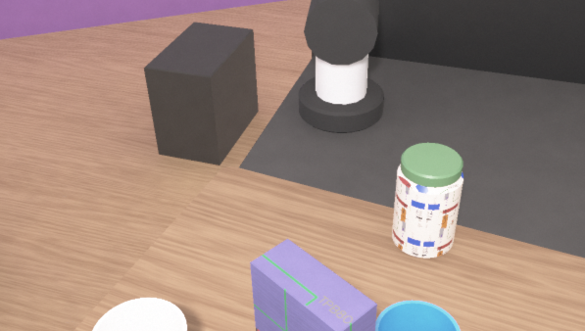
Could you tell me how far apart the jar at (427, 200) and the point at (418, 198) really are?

9 mm

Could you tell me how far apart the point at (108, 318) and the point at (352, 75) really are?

502 mm

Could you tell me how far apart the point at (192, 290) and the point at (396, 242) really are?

231 mm

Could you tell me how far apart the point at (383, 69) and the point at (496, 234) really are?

424 mm

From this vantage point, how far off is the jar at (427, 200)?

677 mm

